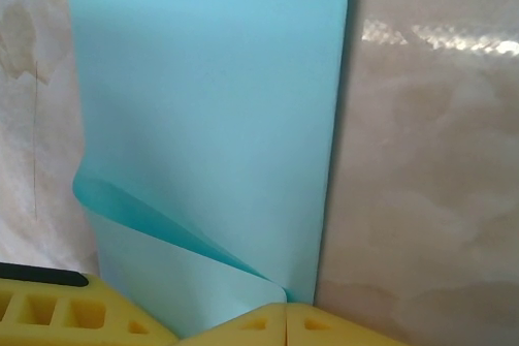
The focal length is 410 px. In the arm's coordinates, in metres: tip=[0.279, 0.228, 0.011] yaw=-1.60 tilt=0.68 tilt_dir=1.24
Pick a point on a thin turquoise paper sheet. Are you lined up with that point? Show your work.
Thin turquoise paper sheet: at (208, 20)
Spot straight below the gripper: (296, 316)
Error right in the picture ≈ -0.021 m
Error up in the picture ≈ 0.066 m
Picture right, in the arm's axes = (cos(yaw), sin(yaw)) = (cos(-1.60), sin(-1.60)) = (-0.029, -1.000)
Picture up, in the arm's axes = (-sin(yaw), cos(yaw)) = (1.000, -0.029)
Move = error right × picture right + error up × picture up = -0.021 × (-0.029, -1.000) + 0.066 × (1.000, -0.029) = (0.067, 0.019) m
Target = tip + move = (0.279, 0.228) + (0.067, 0.019) = (0.346, 0.247) m
Length of the move = √(0.067² + 0.019²) = 0.070 m
Lined up (within 0.02 m)? 0.070 ≥ 0.02, so no
